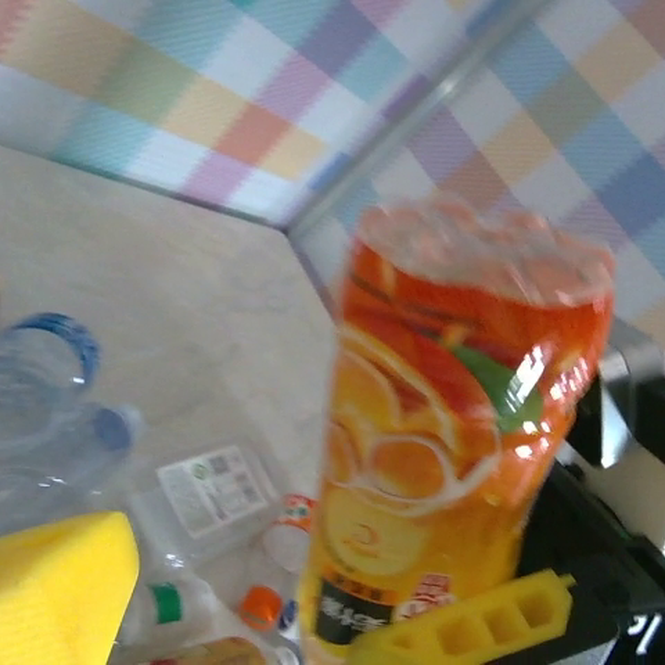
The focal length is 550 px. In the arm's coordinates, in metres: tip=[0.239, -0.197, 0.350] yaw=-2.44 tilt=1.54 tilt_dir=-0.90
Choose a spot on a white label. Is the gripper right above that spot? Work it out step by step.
White label: at (211, 488)
Spot straight below the gripper: left of the image
Offset right in the image ≈ 0.067 m
Offset up in the image ≈ 0.258 m
Image right, in the arm's axes = (cos(yaw), sin(yaw)) = (cos(-2.44), sin(-2.44)) = (-0.764, -0.645)
Image up, in the arm's axes = (-sin(yaw), cos(yaw)) = (0.645, -0.764)
Move = offset right × image right + offset up × image up = 0.067 × (-0.764, -0.645) + 0.258 × (0.645, -0.764) = (0.115, -0.240) m
Goal = tip + move = (0.239, -0.197) + (0.115, -0.240) = (0.354, -0.437) m
Distance to move = √(0.115² + (-0.240)²) = 0.266 m
Lined up (within 0.02 m)? 0.266 ≥ 0.02, so no
